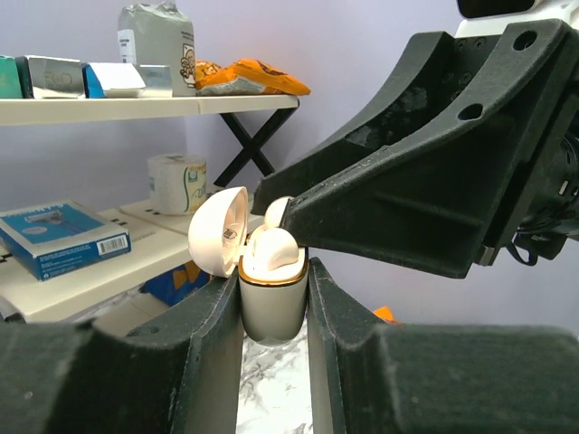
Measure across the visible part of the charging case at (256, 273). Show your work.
True size ≈ 5.7 cm
Edge pixels: (226, 189), (281, 344)
Apparent size = √((281 − 226)² + (344 − 189)²) = 164 px
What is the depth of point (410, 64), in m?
0.172
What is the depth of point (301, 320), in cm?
11.9
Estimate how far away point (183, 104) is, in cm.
44.1
